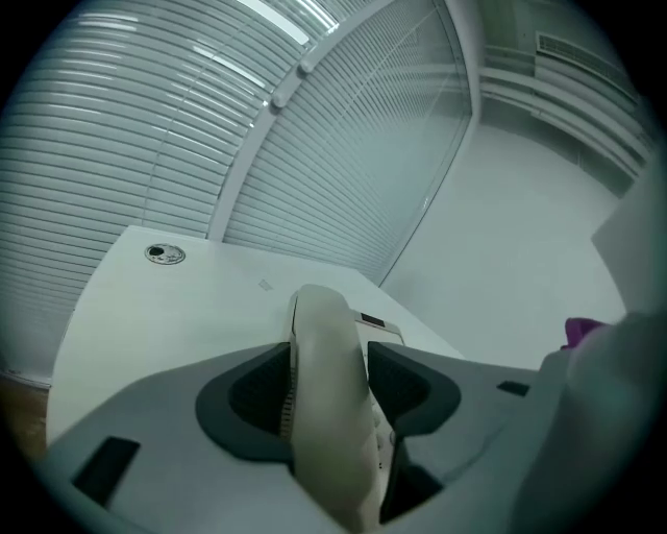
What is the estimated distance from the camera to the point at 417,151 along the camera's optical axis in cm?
63.7

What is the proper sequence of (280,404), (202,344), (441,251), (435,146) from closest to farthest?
(280,404) < (202,344) < (435,146) < (441,251)

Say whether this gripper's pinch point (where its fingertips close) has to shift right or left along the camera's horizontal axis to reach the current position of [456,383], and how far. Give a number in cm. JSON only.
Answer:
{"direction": "right", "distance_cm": 3.4}

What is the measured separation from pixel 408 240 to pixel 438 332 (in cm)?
70.5

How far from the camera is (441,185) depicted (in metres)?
0.975

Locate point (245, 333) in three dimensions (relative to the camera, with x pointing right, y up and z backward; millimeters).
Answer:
(-112, -83, -169)

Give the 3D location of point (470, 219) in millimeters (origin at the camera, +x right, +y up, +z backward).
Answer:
(921, 318, -866)

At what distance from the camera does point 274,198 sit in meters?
0.379

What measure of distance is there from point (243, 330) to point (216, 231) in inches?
10.28

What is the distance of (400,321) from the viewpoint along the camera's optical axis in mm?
491

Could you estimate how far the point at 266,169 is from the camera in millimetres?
324

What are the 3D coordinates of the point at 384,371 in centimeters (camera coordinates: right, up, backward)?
(2.6, -5.8, -7.5)

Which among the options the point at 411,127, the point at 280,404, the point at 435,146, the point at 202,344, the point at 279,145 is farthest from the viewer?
the point at 435,146

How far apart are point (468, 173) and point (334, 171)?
1.125 metres

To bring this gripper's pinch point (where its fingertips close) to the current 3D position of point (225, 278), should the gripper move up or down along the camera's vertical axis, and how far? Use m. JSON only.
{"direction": "up", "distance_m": 0.031}

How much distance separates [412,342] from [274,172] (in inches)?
22.62

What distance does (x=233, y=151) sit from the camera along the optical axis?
0.838ft

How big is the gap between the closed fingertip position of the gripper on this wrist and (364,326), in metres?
0.082

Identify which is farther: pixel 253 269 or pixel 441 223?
pixel 441 223

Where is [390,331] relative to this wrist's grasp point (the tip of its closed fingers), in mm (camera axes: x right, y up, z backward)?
(67, -38, -94)

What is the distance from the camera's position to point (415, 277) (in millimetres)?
1081

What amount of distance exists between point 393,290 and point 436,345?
734mm

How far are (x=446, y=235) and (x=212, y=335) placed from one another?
126.1 cm

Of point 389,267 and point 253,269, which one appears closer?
point 253,269

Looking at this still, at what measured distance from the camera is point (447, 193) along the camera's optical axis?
3.123 ft

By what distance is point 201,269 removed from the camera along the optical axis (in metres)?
0.214

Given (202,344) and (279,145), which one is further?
(279,145)
